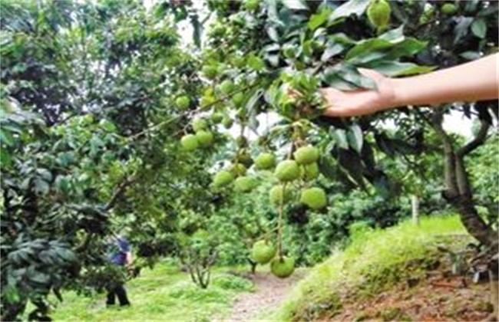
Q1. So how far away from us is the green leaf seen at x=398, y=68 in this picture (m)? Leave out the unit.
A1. 1.80

